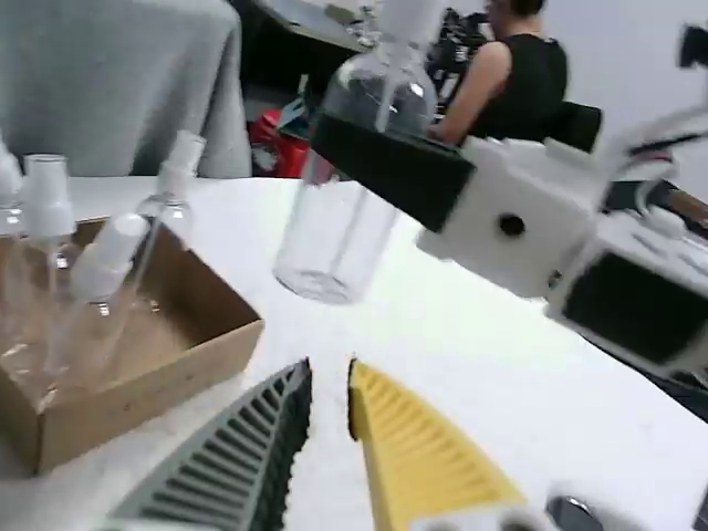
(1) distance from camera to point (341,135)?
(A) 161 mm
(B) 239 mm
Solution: A
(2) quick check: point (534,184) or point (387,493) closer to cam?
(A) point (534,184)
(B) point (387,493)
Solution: B
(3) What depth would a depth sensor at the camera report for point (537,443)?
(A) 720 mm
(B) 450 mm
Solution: B
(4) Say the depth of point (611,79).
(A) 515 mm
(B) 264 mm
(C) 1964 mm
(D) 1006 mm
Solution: C
